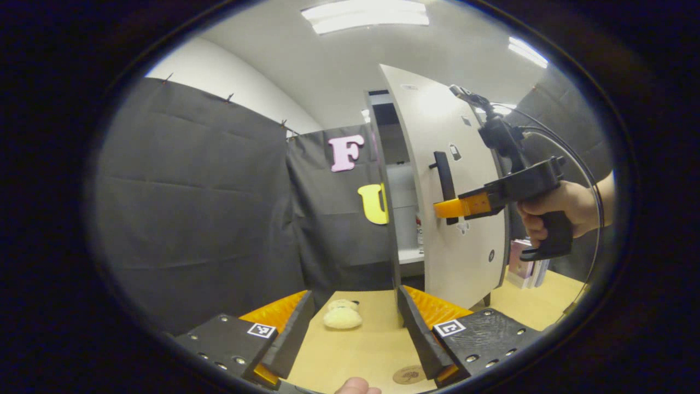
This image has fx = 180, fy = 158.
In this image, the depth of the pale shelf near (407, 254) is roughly 556 millimeters.
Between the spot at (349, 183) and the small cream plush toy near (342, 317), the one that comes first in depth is the small cream plush toy near (342, 317).
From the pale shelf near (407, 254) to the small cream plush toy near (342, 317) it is 379 millimeters.
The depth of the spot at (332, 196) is 1253 millimeters.
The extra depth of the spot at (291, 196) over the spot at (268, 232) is 260 millimeters.
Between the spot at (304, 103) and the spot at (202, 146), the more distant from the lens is the spot at (304, 103).
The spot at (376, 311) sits 654 millimeters from the camera.
